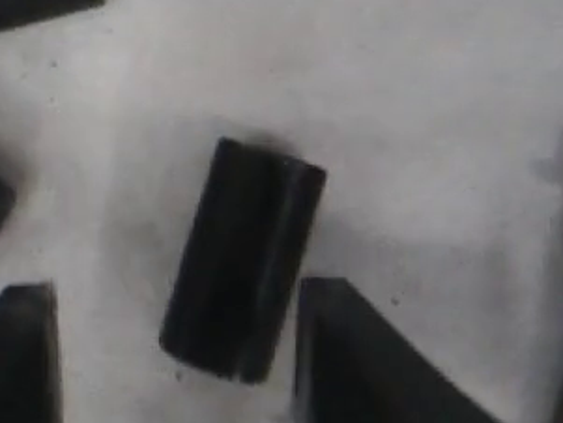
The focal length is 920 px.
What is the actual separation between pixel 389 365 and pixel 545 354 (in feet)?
0.225

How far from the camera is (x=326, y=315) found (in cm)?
10.6

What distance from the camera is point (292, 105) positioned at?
150 mm

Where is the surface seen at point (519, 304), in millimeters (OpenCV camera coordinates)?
(37, 14, 156)

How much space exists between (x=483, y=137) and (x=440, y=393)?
7.0cm

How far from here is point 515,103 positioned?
0.153 metres

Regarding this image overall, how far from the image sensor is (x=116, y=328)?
0.152 meters

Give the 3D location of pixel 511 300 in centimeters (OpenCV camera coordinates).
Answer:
(3.6, 1.3, 15.6)

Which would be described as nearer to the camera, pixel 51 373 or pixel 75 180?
pixel 51 373

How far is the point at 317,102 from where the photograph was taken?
0.150 meters

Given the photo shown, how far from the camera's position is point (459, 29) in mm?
151

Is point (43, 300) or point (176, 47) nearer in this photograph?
point (43, 300)

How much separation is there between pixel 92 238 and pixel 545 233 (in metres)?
0.072

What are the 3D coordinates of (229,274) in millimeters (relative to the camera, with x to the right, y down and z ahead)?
(-8, 9, 141)

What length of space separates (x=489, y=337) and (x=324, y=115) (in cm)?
4.3

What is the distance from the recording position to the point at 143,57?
14.8 centimetres

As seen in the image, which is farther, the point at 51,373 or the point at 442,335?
the point at 442,335

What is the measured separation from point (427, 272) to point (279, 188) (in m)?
0.031

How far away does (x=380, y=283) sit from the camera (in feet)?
0.506

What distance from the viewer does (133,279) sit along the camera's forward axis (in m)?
0.151

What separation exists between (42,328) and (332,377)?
31 millimetres
